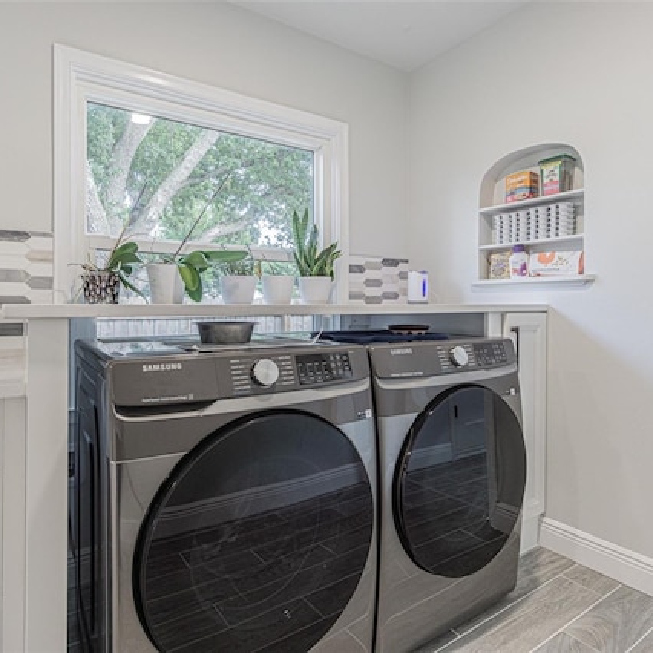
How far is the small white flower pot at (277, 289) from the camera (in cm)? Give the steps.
Opposite edges: (261, 284), (294, 284)
True span ≈ 13.8 cm
Span in pixels = 294 − 261 = 33 px
Focal length ≈ 480 px
Depth = focal length × true span ÷ span in pixels = 480 × 13.8 ÷ 33 = 200.7 cm
